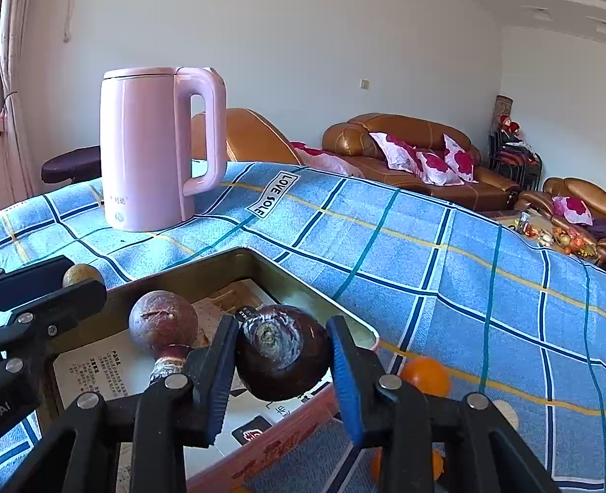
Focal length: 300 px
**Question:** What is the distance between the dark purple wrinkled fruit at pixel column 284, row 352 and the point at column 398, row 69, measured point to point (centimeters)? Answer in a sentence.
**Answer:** In the real scene, the dark purple wrinkled fruit at pixel column 284, row 352 and the point at column 398, row 69 are separated by 315.7 cm, point to point.

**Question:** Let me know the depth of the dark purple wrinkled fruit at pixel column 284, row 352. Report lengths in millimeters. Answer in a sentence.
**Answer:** The dark purple wrinkled fruit at pixel column 284, row 352 appears at a camera distance of 98 mm.

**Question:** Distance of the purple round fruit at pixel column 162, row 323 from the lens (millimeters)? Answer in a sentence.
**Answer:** Relative to the camera, the purple round fruit at pixel column 162, row 323 sits at a depth of 170 mm.

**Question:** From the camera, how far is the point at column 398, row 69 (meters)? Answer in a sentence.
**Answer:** In camera coordinates, the point at column 398, row 69 has a depth of 2.509 m.

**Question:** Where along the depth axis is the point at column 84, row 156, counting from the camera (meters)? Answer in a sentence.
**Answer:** From the lens, the point at column 84, row 156 is about 1.436 m away.

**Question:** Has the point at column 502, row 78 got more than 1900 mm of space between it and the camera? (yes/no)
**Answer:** Yes.

